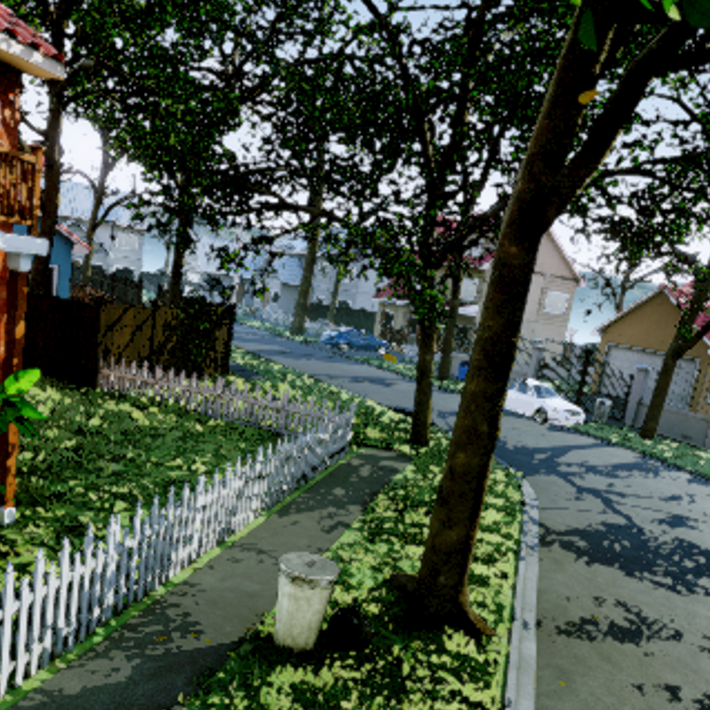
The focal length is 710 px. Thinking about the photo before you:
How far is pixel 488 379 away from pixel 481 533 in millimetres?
5359

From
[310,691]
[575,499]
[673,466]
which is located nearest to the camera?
[310,691]

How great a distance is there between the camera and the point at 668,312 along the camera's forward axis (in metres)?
34.2

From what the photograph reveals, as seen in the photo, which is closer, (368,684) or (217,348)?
(368,684)

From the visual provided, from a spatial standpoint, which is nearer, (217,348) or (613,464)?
(613,464)

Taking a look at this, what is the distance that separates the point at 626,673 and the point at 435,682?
262 cm

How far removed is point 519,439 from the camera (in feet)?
76.3

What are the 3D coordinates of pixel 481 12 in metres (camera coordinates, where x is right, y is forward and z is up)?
(2.63, 16.07, 7.09)

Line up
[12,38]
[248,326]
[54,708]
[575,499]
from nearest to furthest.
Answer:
[54,708] < [12,38] < [575,499] < [248,326]

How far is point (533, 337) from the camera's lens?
48.5 m

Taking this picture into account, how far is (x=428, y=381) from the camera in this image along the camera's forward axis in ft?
63.5

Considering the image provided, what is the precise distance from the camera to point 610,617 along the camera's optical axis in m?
9.90

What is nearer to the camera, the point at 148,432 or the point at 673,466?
the point at 148,432

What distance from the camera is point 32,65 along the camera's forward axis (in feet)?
39.1

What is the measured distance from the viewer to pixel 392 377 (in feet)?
116

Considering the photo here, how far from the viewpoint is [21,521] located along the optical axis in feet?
30.0

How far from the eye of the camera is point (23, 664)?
5.93m

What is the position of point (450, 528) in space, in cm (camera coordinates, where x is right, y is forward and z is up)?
(113, 832, -210)

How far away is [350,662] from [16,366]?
18.3 feet

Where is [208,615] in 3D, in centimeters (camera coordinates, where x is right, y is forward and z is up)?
(-168, 777, -300)

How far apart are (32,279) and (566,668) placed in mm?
18596

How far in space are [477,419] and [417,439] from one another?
36.9 ft

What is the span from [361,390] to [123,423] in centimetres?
1483
